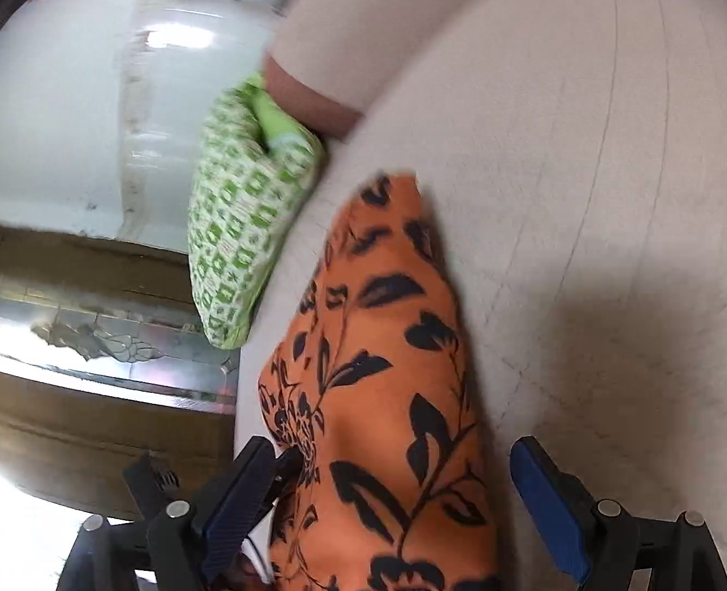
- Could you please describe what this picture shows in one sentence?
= A gripper's two fingers are spread apart near an orange cloth item with a black leaf print on a beige, stitched surface, with a green and white patterned item farther back.
- Is the spot at 199,94 farther from the camera than the bare quilted bed cover at 629,207? True or false?
= True.
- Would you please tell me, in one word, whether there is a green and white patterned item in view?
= Yes
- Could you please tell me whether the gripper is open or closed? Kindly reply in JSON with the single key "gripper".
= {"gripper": "open"}
